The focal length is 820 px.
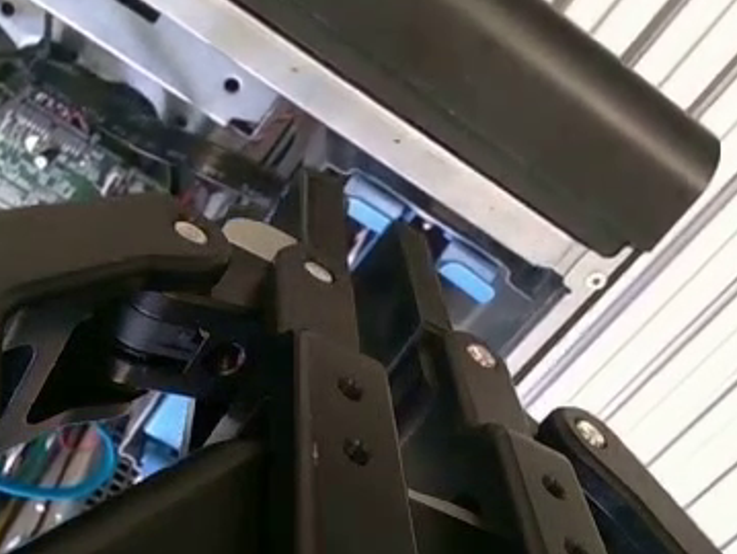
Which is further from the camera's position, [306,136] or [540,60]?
[306,136]

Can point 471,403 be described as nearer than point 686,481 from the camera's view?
Yes

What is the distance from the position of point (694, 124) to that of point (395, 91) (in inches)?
2.87

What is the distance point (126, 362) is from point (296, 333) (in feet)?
0.084

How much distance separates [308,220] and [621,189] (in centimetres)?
8.7

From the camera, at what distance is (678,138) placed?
0.192 m

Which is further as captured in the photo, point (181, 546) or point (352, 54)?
point (352, 54)

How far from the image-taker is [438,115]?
18.3 cm

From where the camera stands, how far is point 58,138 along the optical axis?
33.2 cm

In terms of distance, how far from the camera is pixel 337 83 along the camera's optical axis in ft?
0.591

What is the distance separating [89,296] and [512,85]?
11.6cm

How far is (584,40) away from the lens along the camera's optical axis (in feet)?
0.608

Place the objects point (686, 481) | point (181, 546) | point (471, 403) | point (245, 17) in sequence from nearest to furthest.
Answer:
1. point (181, 546)
2. point (471, 403)
3. point (245, 17)
4. point (686, 481)

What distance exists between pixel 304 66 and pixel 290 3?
0.55 inches

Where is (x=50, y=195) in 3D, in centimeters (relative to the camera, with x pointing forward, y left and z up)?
(34.7, 13.9, 3.5)

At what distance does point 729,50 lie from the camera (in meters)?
0.338

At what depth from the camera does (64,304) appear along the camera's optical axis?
9.4cm

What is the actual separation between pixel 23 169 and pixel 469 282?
222 mm

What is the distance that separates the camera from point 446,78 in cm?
18.0

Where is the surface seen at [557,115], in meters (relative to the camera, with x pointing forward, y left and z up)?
(0.185, -0.042, 0.036)

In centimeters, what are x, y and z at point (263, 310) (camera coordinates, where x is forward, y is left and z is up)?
(11.7, 1.5, -0.5)

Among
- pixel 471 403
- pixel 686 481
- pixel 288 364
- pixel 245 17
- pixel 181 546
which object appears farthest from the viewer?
pixel 686 481

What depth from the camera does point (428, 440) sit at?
0.120m
